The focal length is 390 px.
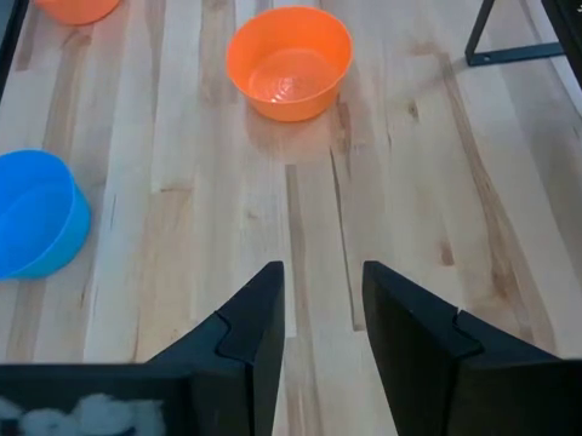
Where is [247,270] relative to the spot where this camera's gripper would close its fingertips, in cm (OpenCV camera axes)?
(-4.8, 2.7, 22.7)

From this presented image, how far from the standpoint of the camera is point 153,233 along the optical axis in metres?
0.359

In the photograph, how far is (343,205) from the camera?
1.142ft

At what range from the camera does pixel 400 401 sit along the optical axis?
0.263 ft

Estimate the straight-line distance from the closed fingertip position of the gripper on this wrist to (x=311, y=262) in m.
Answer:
0.224

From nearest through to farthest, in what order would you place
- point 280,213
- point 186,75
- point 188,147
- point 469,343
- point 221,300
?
point 469,343 → point 221,300 → point 280,213 → point 188,147 → point 186,75

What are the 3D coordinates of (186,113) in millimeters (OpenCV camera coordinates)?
(-108, -108, 408)

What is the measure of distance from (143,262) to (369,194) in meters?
0.208

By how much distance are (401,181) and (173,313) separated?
227 mm

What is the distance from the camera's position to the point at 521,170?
34.1 centimetres

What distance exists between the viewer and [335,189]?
0.355 meters

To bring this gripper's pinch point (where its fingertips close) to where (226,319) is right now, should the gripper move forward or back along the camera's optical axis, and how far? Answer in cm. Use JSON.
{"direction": "back", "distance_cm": 3.8}

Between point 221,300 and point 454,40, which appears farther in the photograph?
point 454,40

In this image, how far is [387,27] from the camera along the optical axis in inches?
16.61

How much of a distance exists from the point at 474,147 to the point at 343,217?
5.40 inches

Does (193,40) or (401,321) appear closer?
(401,321)

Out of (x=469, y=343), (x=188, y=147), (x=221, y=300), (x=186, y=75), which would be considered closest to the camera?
(x=469, y=343)

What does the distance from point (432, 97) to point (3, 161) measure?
404 millimetres

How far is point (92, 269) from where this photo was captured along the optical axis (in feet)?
1.156

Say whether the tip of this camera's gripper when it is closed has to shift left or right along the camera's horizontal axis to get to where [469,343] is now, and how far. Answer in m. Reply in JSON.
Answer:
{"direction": "right", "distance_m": 0.017}

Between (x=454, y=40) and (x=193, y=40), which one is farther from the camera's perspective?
(x=193, y=40)

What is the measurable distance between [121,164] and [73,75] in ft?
0.477

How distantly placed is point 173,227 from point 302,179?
12.5 cm

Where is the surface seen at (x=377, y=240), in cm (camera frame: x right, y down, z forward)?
(7.3, 1.9, 33.2)

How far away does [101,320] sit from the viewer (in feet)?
1.095

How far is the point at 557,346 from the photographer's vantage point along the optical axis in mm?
285

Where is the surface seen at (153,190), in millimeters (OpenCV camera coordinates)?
(-131, -26, 377)
